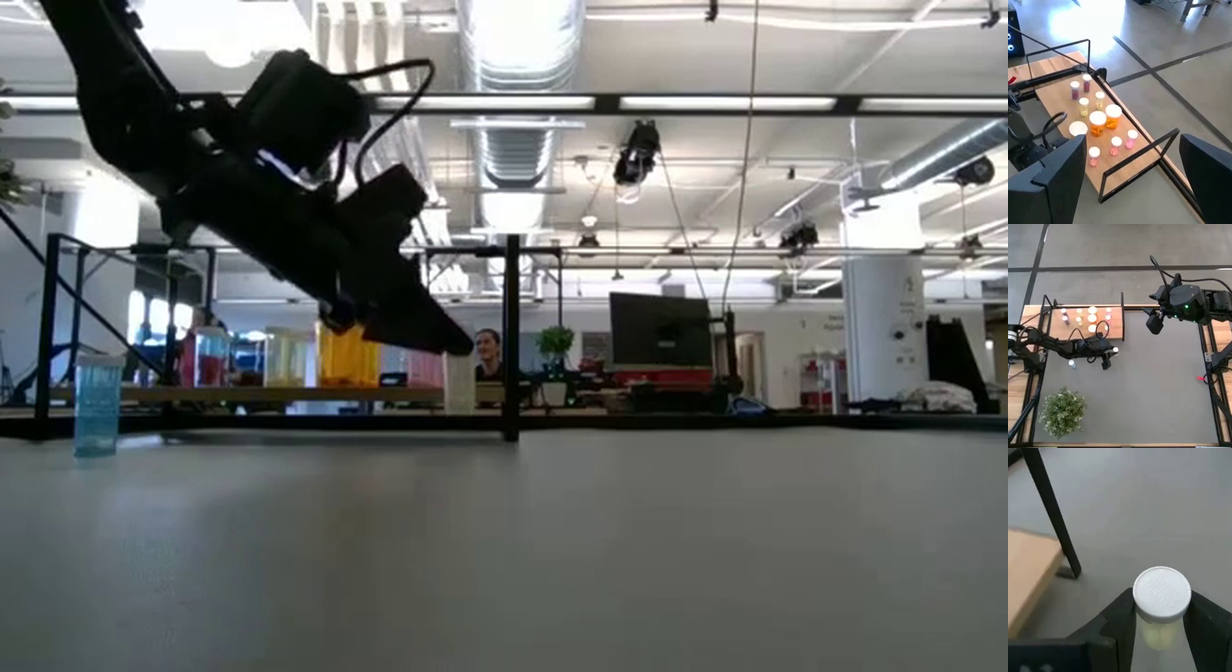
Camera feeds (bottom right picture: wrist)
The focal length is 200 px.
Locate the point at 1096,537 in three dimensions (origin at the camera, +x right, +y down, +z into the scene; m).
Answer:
(-0.027, -0.026, 0.242)

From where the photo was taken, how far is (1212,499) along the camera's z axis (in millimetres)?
263

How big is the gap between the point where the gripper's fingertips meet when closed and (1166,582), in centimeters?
1.6

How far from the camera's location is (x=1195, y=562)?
0.679 feet

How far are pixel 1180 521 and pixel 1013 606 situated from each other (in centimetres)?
19.8

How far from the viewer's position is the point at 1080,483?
0.312 meters

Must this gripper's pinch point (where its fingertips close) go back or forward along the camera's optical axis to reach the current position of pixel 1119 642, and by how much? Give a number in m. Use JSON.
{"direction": "back", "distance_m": 0.046}

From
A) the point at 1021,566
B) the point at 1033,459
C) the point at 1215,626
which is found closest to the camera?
the point at 1215,626

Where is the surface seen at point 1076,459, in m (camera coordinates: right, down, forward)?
(-0.074, -0.172, 0.354)

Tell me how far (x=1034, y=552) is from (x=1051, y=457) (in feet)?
0.889

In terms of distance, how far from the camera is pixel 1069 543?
0.542 ft

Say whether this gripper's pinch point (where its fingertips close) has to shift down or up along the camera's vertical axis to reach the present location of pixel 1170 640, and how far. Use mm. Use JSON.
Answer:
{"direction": "down", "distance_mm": 30}

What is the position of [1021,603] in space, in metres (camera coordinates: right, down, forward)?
(-0.063, 0.028, 0.136)

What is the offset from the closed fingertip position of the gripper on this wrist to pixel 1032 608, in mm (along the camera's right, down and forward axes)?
(-81, 13, 35)

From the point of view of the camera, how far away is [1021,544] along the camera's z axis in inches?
6.66

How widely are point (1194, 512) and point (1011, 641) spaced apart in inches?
10.09

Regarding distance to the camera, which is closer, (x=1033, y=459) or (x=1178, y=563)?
(x=1033, y=459)

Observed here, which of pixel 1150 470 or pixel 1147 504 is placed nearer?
pixel 1147 504

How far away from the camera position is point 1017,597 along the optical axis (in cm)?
14.0

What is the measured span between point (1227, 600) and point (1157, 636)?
0.101 meters

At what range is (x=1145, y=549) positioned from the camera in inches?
8.83

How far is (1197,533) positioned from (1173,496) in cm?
7.5

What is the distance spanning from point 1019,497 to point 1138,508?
173mm

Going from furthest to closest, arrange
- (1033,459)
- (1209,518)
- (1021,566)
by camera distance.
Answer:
(1209,518)
(1021,566)
(1033,459)

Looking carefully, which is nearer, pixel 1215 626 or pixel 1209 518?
pixel 1215 626

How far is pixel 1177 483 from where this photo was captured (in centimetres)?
29.2

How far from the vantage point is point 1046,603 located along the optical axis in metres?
0.193
